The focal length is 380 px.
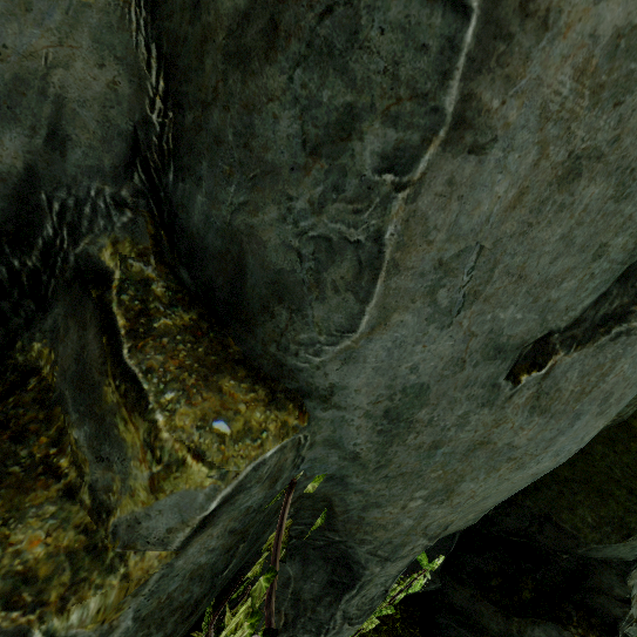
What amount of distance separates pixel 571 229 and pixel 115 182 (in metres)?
1.65

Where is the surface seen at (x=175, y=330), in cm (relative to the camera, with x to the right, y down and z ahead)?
(-54, 5, 144)

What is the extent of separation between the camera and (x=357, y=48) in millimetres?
989

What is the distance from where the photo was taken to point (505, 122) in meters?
1.01

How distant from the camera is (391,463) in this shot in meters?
1.84

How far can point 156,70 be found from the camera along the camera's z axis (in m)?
1.37

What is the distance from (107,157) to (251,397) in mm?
983

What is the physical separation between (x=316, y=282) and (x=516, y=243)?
2.33ft

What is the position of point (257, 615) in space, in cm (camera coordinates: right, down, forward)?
(-19, 95, 118)

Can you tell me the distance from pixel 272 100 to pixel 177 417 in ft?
3.39

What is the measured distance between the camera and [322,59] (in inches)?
40.7

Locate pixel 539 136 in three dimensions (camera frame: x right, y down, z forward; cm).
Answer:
(63, -51, 106)

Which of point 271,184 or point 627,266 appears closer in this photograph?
point 271,184

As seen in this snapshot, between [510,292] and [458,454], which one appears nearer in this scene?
[510,292]

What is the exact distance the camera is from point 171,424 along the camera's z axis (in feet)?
3.98

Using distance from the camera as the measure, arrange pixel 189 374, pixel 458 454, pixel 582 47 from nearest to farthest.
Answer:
pixel 582 47
pixel 189 374
pixel 458 454

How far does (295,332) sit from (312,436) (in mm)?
437

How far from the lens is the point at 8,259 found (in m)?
1.30

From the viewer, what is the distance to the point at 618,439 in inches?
144

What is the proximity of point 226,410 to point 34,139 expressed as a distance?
1.07 metres

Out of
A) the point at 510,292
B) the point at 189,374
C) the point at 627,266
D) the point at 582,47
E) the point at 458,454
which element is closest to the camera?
the point at 582,47

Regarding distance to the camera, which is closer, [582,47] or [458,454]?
[582,47]

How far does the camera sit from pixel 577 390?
1976 mm
